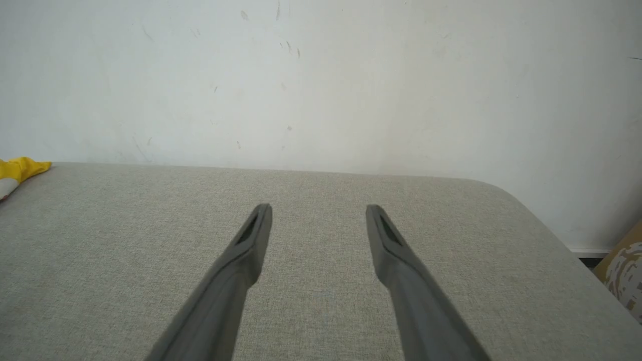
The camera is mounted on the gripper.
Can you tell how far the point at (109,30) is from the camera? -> The point at (109,30) sits 47.6 cm from the camera.
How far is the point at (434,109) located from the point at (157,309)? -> In the real scene, the point at (434,109) and the point at (157,309) are separated by 54.9 cm, point to point.
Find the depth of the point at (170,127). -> The photo places the point at (170,127) at a depth of 58.2 cm.
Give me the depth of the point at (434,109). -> The photo places the point at (434,109) at a depth of 50.9 cm.
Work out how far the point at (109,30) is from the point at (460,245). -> The distance separating the point at (109,30) and the point at (460,245) is roughly 72.8 cm.
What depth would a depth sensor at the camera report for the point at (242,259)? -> The z-distance from the camera to the point at (242,259) is 8.0 cm.
